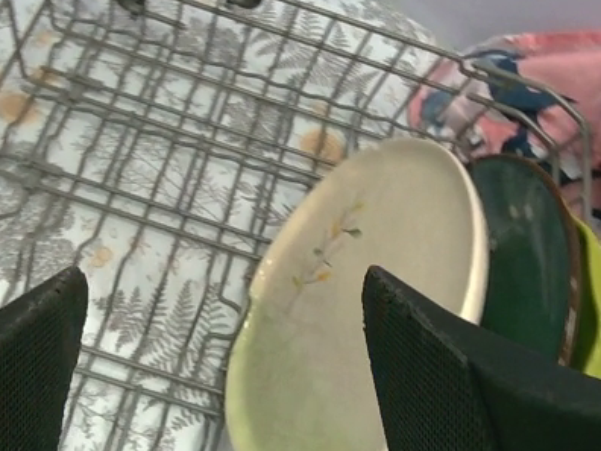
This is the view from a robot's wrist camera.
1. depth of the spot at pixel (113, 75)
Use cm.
Looks like 47.8 cm.
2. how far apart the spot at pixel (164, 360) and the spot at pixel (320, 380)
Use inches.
It's about 5.1 in.
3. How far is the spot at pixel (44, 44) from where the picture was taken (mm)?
Depth: 475 mm.
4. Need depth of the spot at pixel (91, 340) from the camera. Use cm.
Estimated at 39.5 cm.
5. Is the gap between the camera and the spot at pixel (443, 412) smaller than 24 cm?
Yes.
